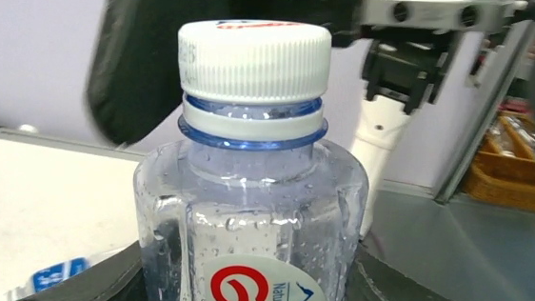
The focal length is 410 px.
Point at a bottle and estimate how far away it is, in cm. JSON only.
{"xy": [250, 190], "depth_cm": 8.1}
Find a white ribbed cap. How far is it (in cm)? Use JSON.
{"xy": [253, 62], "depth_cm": 7.3}
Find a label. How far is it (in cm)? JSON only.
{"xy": [265, 299], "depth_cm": 8.2}
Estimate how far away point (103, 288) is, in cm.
8.4
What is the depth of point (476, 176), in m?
0.855
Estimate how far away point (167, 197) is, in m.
0.082
